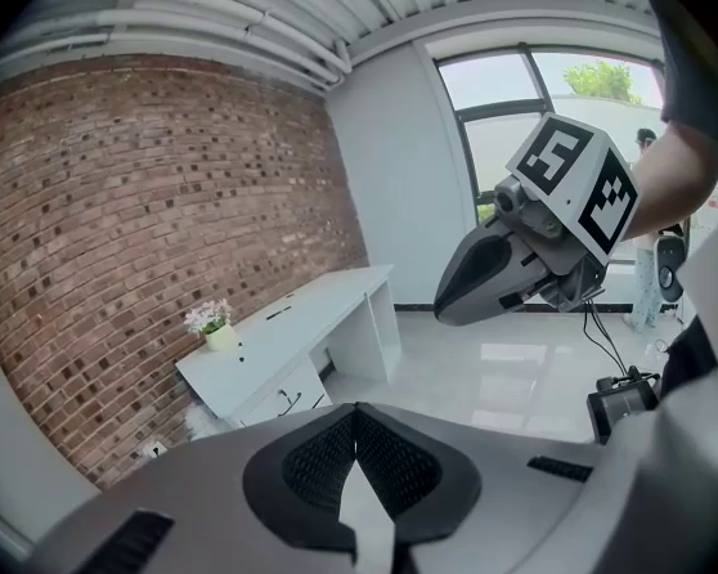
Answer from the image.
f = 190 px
**Question:** Which is at less depth: pixel (225, 155) or pixel (266, 363)?
**Answer:** pixel (266, 363)

**Question:** Which lies at a shorter distance from the camera: pixel (494, 264) or pixel (516, 306)?
**Answer:** pixel (516, 306)

**Question:** Range to pixel (400, 207) (m)? Digits only.
**Answer:** 1.906

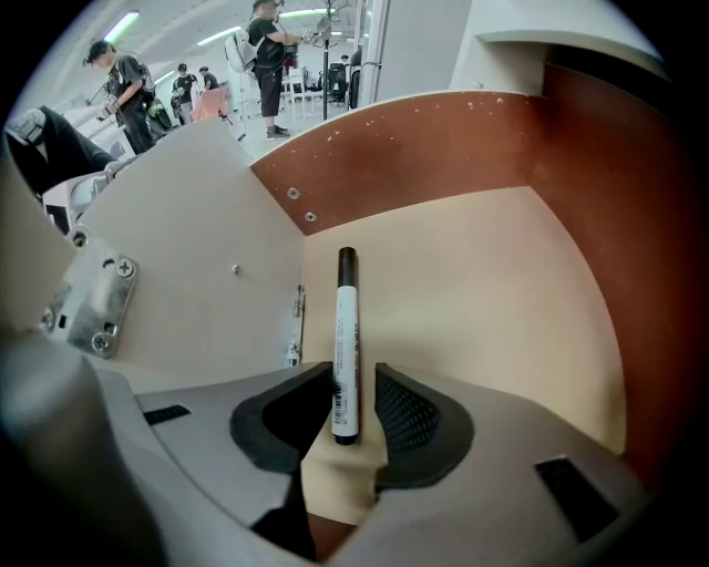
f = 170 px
**Question:** Which is at less depth: pixel (302, 359) or pixel (475, 362)?
**Answer:** pixel (475, 362)

**Question:** Which lies at a shorter distance from the camera: pixel (340, 404) or pixel (455, 214)?
**Answer:** pixel (340, 404)

**Question:** Range to pixel (411, 176) (m)? Digits only.
**Answer:** 0.116

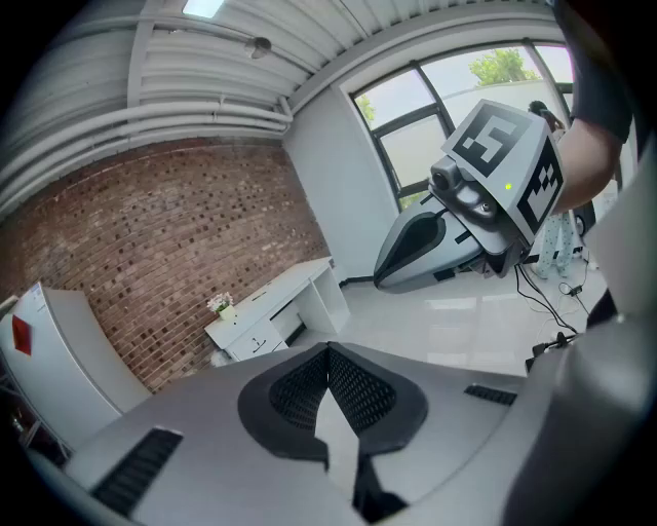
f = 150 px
**Question:** Which is at less depth: pixel (196, 257) or pixel (290, 124)?
**Answer:** pixel (196, 257)

**Question:** Which lies at a shorter distance from the camera: pixel (325, 311) or pixel (284, 185)?
**Answer:** pixel (325, 311)

**Question:** Range to pixel (270, 314) (m)? Digits only.
**Answer:** 1.036

